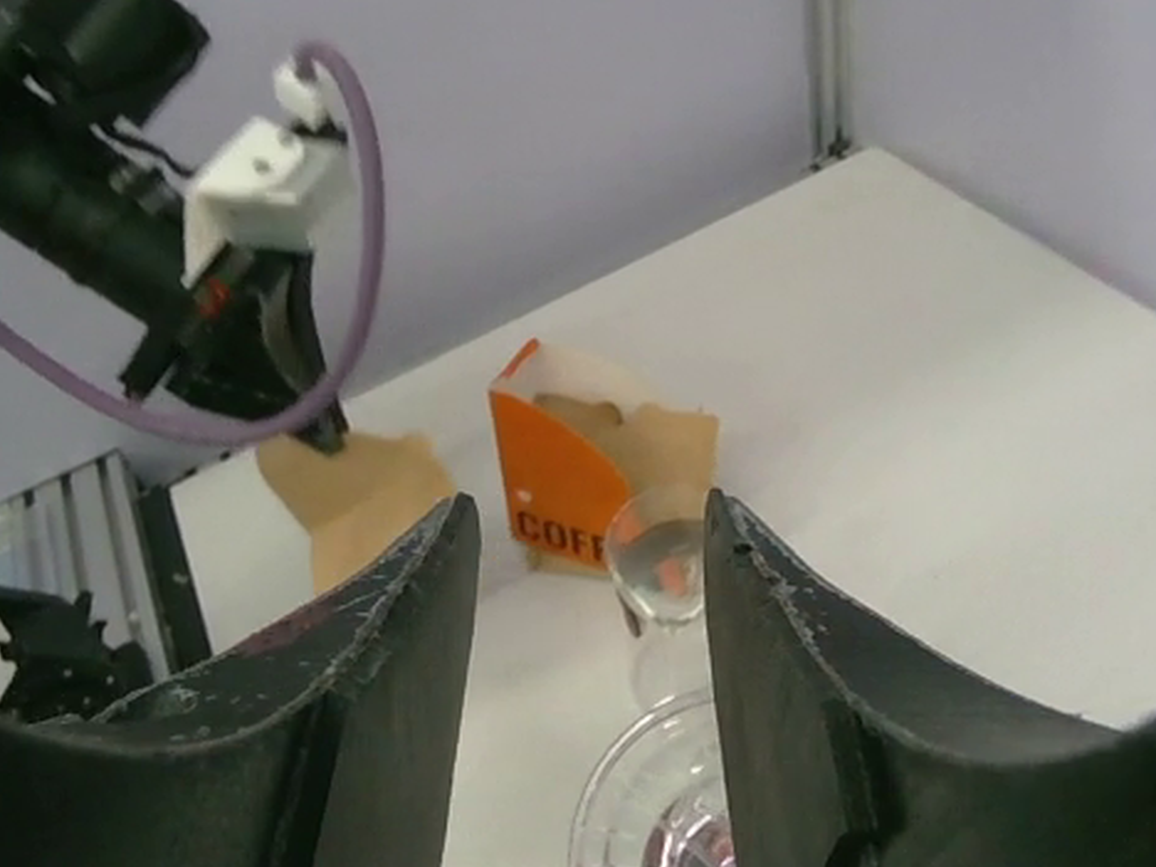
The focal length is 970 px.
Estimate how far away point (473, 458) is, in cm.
73.0
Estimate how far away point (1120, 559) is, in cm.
58.0
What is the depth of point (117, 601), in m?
0.686
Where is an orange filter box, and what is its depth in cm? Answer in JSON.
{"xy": [584, 433], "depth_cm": 62.5}
